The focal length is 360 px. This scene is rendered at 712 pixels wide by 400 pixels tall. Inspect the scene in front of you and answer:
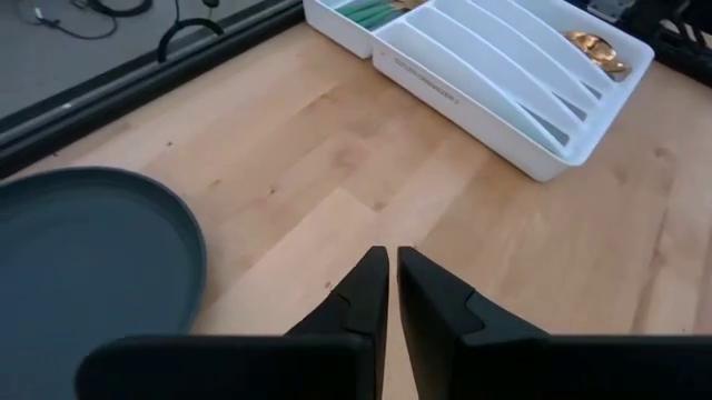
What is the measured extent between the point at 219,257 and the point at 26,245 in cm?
13.7

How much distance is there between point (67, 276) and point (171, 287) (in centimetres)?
7.5

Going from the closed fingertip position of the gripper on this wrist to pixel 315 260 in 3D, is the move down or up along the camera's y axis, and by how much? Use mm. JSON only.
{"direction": "down", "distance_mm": 29}

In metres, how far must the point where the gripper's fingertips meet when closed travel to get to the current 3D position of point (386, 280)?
0.026

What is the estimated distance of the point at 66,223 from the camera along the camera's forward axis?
0.276 m

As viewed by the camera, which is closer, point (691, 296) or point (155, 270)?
point (155, 270)

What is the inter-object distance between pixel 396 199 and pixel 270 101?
0.176 m

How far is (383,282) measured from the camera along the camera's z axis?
8.0cm

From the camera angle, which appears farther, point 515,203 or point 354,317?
point 515,203

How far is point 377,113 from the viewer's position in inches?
16.04

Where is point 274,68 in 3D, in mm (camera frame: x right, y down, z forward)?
(-99, -159, 422)

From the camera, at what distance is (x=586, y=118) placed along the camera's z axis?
44.7 cm

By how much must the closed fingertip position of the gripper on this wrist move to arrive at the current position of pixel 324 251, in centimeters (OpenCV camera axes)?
(-4.0, 2.2, 20.1)

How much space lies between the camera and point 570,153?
0.395 metres

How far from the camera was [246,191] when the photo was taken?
33.0 cm

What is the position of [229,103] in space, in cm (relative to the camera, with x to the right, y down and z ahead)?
(-13.7, -10.6, 38.2)

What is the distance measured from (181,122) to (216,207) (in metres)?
0.108

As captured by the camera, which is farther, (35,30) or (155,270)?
(35,30)

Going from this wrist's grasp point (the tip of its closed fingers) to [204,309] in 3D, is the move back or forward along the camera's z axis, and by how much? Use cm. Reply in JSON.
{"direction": "forward", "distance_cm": 16.2}

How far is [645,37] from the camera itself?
56.9 centimetres

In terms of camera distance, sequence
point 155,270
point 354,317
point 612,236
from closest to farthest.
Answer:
point 354,317 → point 155,270 → point 612,236

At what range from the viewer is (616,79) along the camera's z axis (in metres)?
0.495

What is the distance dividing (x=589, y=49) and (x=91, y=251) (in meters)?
0.632

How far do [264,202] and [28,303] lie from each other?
178 millimetres

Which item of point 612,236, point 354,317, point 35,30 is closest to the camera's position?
point 354,317

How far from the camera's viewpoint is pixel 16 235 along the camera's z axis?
26.5 centimetres

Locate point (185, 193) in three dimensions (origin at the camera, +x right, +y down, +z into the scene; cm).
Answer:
(-15.4, -0.9, 31.9)
